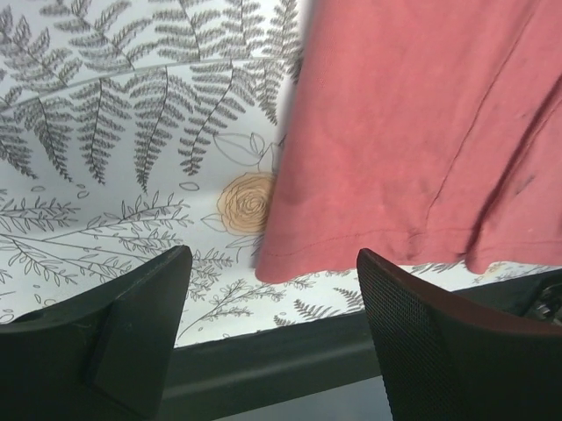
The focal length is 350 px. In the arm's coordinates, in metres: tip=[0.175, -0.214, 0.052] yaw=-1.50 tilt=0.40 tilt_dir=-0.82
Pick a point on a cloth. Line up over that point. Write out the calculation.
Cloth: pixel (422, 158)
Going straight down, the gripper lands at: (248, 205)
Error right in the image: about 0.100 m
Error up in the image: about 0.015 m
Image right, in the arm's axes = (cos(yaw), sin(yaw)) = (cos(-1.50), sin(-1.50)) = (0.071, -0.997)
Image up, in the arm's axes = (-sin(yaw), cos(yaw)) = (0.997, 0.071)
Move = error right * image right + error up * image up = 0.100 * (0.071, -0.997) + 0.015 * (0.997, 0.071) = (0.022, -0.099) m
New position = tip + move = (0.175, -0.214) + (0.022, -0.099) = (0.197, -0.313) m
Length of the move = sqrt(0.022^2 + (-0.099)^2) = 0.101 m
Lined up before the move (within 0.02 m)? 0.101 >= 0.02, so no
